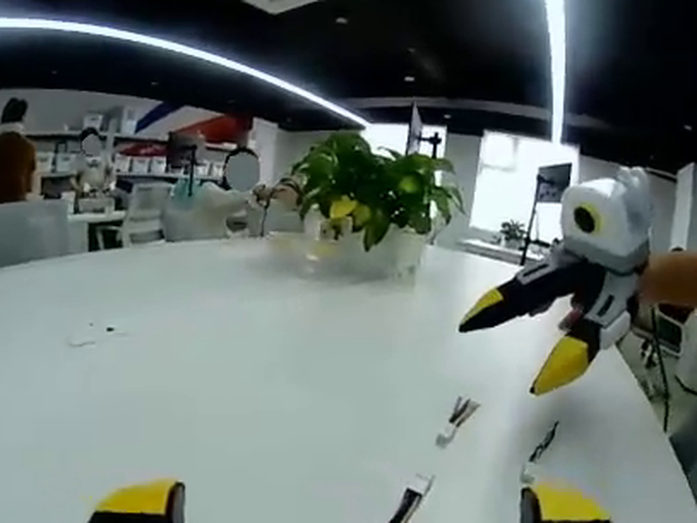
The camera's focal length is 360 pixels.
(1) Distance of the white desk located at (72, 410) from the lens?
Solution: 0.192 meters
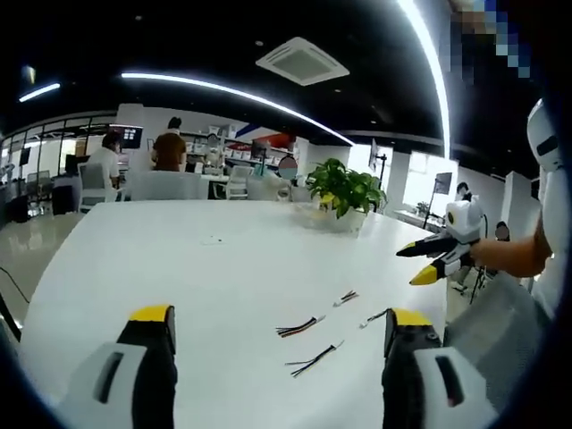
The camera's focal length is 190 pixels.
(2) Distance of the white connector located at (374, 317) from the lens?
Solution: 0.283 meters
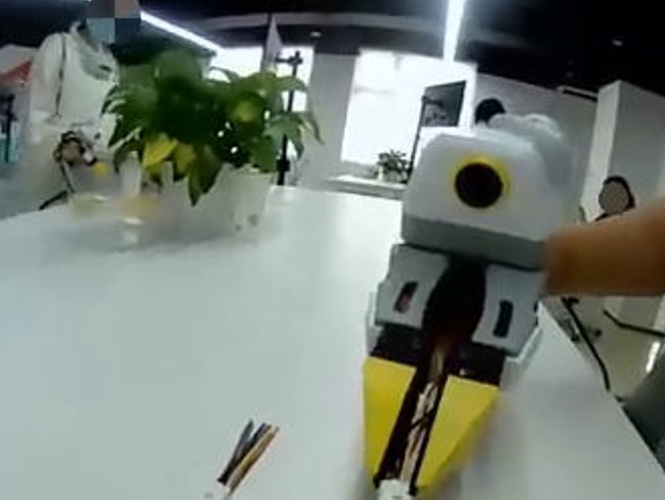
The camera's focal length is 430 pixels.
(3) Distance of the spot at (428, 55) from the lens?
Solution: 4.991 meters
